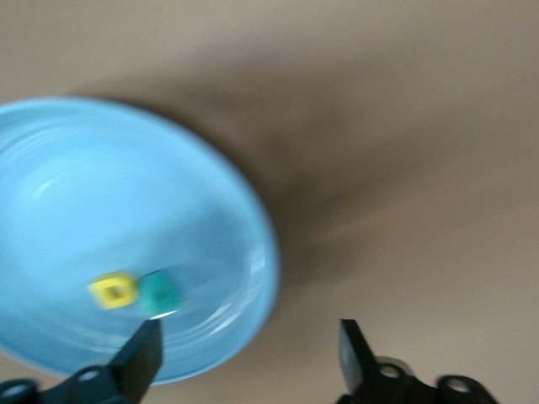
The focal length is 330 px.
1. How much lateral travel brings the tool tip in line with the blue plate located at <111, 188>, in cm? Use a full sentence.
The left/right gap between the gripper fingers and the blue plate located at <111, 188> measures 8.2 centimeters left.
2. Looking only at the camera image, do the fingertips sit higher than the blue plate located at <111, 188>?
No.
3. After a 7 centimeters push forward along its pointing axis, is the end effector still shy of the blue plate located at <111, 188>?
No
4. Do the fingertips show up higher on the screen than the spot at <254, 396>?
Yes.
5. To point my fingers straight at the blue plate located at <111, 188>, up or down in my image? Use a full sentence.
To be aimed dead at the blue plate located at <111, 188>, I should move in my camera view up.
